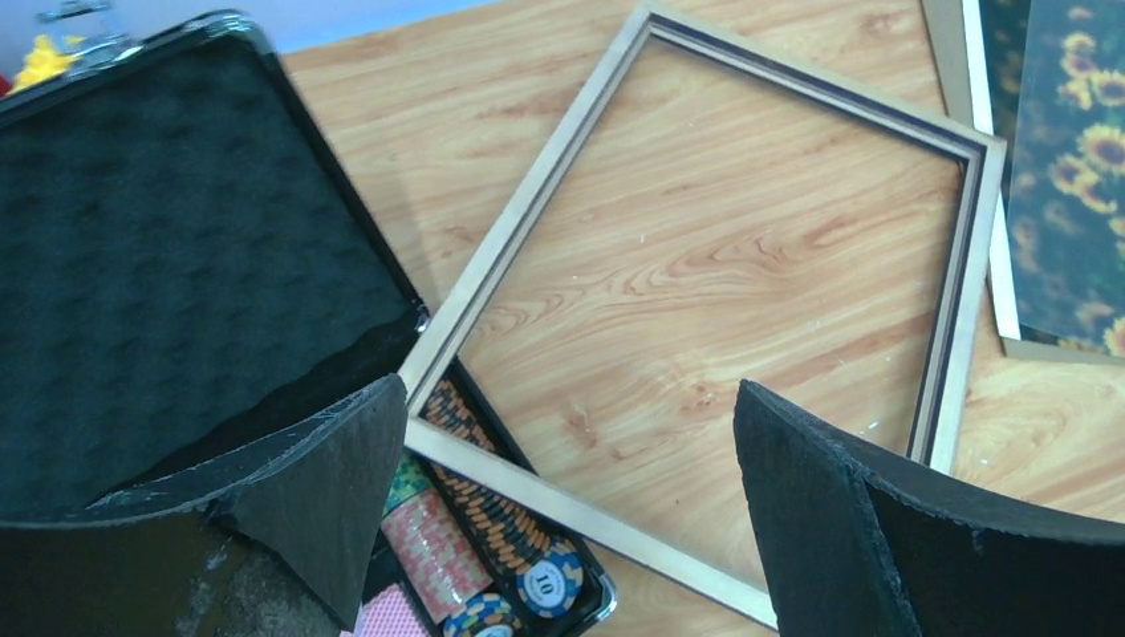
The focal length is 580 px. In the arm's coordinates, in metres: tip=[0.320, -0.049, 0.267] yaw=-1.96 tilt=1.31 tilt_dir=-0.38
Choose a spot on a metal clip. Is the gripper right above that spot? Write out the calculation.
Metal clip: pixel (118, 47)
Going straight down, the gripper lands at: (573, 494)
Gap right in the picture ≈ -0.185 m
Gap up in the picture ≈ 0.151 m
Picture right, in the arm's axes = (cos(yaw), sin(yaw)) = (cos(-1.96), sin(-1.96)) = (-0.379, -0.925)
Picture up, in the arm's axes = (-sin(yaw), cos(yaw)) = (0.925, -0.379)
Move = gap right × picture right + gap up × picture up = -0.185 × (-0.379, -0.925) + 0.151 × (0.925, -0.379) = (0.210, 0.114) m
New position = tip + move = (0.320, -0.049) + (0.210, 0.114) = (0.530, 0.065) m
Length of the move = √(0.210² + 0.114²) = 0.239 m
Lined up (within 0.02 m)? 0.239 ≥ 0.02, so no
